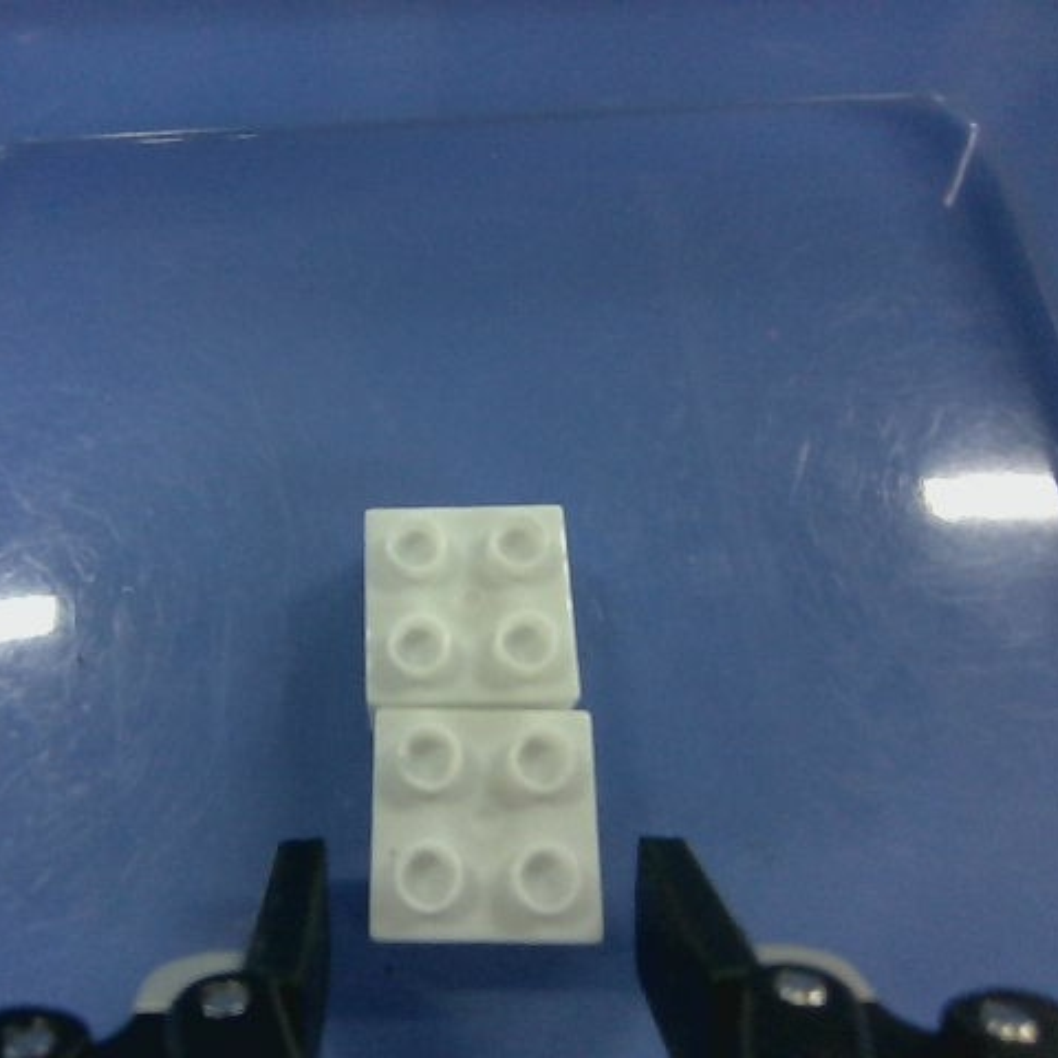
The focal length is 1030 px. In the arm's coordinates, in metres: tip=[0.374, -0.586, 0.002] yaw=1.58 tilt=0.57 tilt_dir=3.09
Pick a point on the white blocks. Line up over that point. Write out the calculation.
White blocks: pixel (472, 724)
Going straight down, the gripper lands at: (481, 898)
Offset right in the image ≈ -0.002 m
Offset up in the image ≈ 0.022 m
Image right, in the arm's axes = (cos(yaw), sin(yaw)) = (cos(1.58), sin(1.58)) = (-0.009, 1.000)
Image up, in the arm's axes = (-sin(yaw), cos(yaw)) = (-1.000, -0.009)
Move = offset right × image right + offset up × image up = -0.002 × (-0.009, 1.000) + 0.022 × (-1.000, -0.009) = (-0.022, -0.002) m
Goal = tip + move = (0.374, -0.586) + (-0.022, -0.002) = (0.352, -0.588) m
Length of the move = √((-0.022)² + (-0.002)²) = 0.022 m
Lined up to begin with (within 0.02 m)? 0.022 ≥ 0.02, so no
